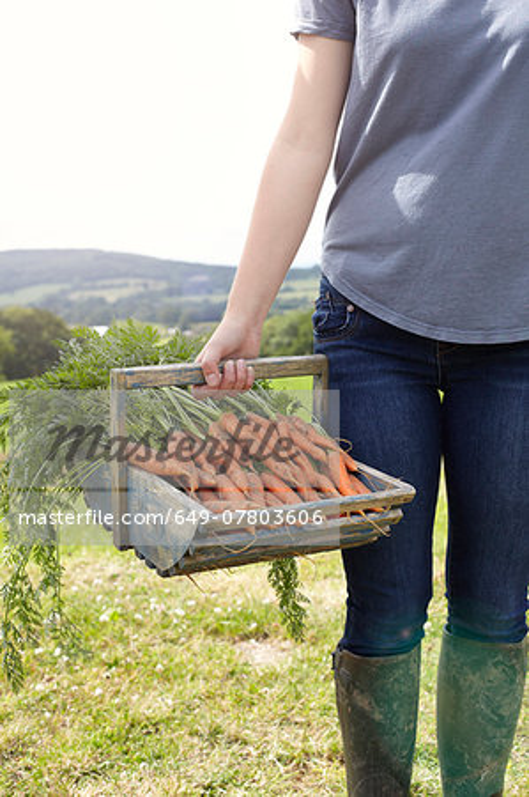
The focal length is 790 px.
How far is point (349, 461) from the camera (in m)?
1.317
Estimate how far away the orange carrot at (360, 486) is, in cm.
128.6
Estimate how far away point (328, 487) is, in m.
1.274
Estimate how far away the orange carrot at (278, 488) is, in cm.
129.6
